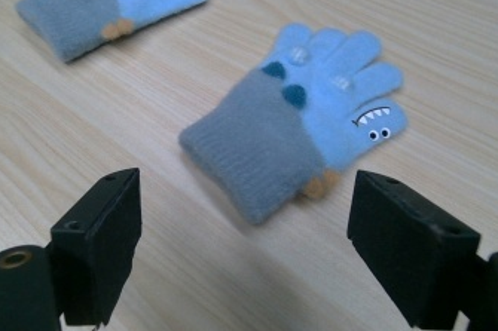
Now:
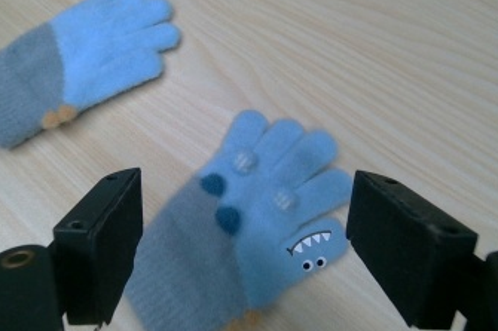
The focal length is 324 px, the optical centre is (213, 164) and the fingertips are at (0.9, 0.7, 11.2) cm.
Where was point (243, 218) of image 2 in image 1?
[307, 96]
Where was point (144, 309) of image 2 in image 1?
[229, 164]
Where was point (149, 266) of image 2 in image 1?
[226, 133]
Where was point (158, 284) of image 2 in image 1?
[237, 146]
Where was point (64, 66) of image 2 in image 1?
out of view
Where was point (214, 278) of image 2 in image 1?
[289, 143]
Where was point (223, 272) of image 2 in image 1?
[297, 139]
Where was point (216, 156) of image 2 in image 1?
[271, 53]
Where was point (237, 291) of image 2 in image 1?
[313, 153]
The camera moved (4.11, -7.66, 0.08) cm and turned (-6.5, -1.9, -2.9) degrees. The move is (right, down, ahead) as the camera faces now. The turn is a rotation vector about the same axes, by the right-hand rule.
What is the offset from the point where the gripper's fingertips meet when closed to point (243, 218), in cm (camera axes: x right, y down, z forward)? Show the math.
In image 1: (307, 96)
Lens distortion: small
Without the rotation = (307, 96) rotated by (6.5, 1.9, 2.9) degrees = (326, 61)
Parallax in y = 61 - 218 = -157 px
Pixels from centre = 61 - 164 = -103 px
Depth = (focal length * move down - pixels from centre * move ahead) / parallax = (324 * (-7.66) - (-103) * 0.08) / (-157) = (-2481.84 - (-8.24)) / (-157) = -2473.6 / (-157) = 15.8 cm
Right of the camera = (x - centre x) * depth / focal length = (243 - 213) * 15.8 / 324 = 1.5 cm
Down from the camera = (y - centre y) * depth / focal length = (218 - 164) * 15.8 / 324 = 2.6 cm
Offset = (right, down, depth) - fingertips = (1.5, 2.6, 15.8) - (0.9, 0.7, 11.2) = (0.6, 1.9, 4.6) cm
If I closed now, would that point be between the fingertips? no
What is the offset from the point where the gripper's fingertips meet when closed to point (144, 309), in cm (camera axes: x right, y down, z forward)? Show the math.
In image 1: (229, 164)
Lens distortion: small
Without the rotation = (229, 164) rotated by (6.5, 1.9, 2.9) degrees = (241, 128)
Parallax in y = 128 - 309 = -181 px
Pixels from centre = 128 - 164 = -36 px
Depth = (focal length * move down - pixels from centre * move ahead) / parallax = (324 * (-7.66) - (-36) * 0.08) / (-181) = (-2481.84 - (-2.88)) / (-181) = -2478.96 / (-181) = 13.7 cm
Right of the camera = (x - centre x) * depth / focal length = (144 - 213) * 13.7 / 324 = -2.9 cm
Down from the camera = (y - centre y) * depth / focal length = (309 - 164) * 13.7 / 324 = 6.1 cm
Offset = (right, down, depth) - fingertips = (-2.9, 6.1, 13.7) - (0.9, 0.7, 11.2) = (-3.8, 5.4, 2.5) cm
If I closed now, would that point be between the fingertips? no
